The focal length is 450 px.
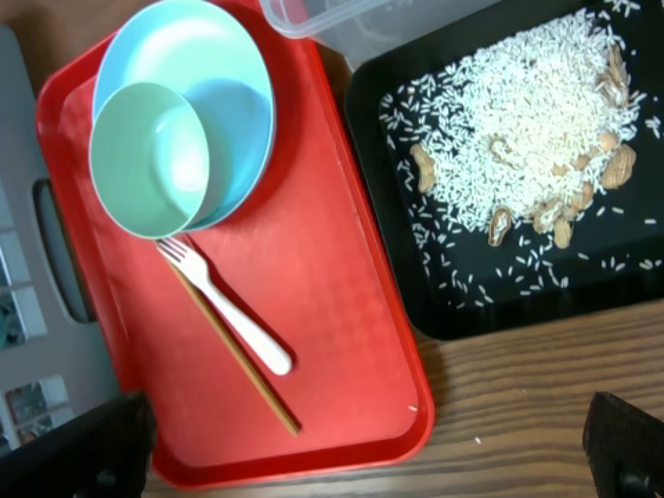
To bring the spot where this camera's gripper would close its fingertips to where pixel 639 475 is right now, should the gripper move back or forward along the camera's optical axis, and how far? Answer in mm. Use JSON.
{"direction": "back", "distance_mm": 22}

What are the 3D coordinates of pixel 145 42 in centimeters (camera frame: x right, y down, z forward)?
(-15.5, -17.4, 38.8)

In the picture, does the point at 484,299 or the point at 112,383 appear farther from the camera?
the point at 112,383

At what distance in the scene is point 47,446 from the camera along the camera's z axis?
71mm

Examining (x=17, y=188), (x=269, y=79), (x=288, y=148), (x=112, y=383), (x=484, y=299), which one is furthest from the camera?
(x=112, y=383)

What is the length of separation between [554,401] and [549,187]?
5.78 inches

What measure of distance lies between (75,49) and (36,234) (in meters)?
0.179

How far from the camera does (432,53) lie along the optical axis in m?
0.285

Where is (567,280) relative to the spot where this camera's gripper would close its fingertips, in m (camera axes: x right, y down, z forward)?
(0.147, -0.014, 0.188)

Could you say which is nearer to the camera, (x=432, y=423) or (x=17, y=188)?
(x=432, y=423)

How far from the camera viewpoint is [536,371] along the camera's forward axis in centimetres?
29.9

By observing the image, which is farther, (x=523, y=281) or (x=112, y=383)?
(x=112, y=383)

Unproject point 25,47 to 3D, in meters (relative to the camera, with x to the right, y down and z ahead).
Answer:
(-0.305, -0.201, 0.471)

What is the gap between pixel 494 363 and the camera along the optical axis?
1.019ft

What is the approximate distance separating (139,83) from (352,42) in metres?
0.180

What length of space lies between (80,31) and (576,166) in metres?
0.450

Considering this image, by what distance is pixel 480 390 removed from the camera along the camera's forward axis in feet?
1.041

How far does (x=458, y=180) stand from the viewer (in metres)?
0.304

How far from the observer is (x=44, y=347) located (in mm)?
425

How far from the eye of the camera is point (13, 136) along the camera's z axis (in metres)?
0.442

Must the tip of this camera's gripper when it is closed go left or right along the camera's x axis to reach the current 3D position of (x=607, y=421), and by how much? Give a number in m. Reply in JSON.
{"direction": "right", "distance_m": 0.046}

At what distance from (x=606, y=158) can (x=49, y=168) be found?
0.481 m

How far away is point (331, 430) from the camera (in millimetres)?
371

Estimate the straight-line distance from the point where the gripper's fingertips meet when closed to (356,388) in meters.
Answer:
0.274

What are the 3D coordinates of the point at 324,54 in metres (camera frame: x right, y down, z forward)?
(-0.005, -0.146, 0.336)

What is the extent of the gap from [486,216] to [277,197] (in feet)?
0.540

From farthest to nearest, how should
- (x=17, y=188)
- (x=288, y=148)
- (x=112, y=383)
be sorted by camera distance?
(x=112, y=383) > (x=17, y=188) > (x=288, y=148)
